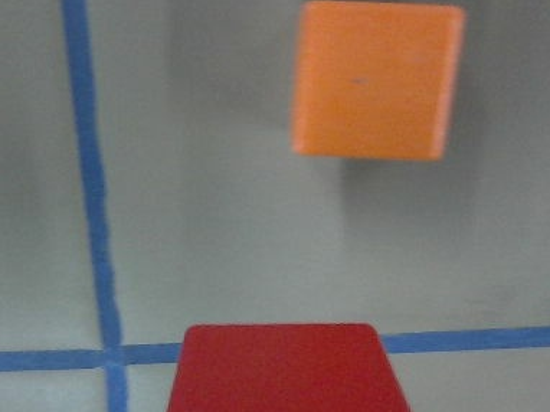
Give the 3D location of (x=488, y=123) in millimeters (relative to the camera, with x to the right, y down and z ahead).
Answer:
(84, -32, 271)

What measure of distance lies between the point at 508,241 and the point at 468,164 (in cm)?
3.8

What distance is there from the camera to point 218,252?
28.4 centimetres

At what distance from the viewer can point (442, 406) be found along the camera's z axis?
0.305 meters

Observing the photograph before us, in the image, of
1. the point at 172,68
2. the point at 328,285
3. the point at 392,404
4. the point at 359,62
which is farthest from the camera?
the point at 328,285

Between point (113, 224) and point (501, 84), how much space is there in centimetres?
16.6

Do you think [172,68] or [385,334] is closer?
[172,68]

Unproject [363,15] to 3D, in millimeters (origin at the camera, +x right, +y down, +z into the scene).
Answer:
(27, -59, 213)

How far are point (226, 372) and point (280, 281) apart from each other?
138mm

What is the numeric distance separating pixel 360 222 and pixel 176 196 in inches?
3.05

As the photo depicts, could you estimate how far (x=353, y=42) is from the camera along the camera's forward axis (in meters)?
0.215

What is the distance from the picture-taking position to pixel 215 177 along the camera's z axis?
275 millimetres

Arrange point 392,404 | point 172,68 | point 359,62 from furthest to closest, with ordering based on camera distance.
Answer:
point 172,68
point 359,62
point 392,404

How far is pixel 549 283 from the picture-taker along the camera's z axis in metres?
0.290

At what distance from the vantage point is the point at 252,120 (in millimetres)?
269

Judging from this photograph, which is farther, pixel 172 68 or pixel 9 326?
pixel 9 326

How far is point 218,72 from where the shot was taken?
26.4cm

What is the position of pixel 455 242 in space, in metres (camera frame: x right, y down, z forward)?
(0.075, 0.016, 0.284)

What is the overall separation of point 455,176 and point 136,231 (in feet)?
0.439

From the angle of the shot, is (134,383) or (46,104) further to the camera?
(134,383)

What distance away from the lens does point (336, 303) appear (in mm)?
291

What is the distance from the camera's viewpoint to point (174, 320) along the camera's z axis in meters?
0.292

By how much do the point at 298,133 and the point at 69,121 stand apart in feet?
0.333
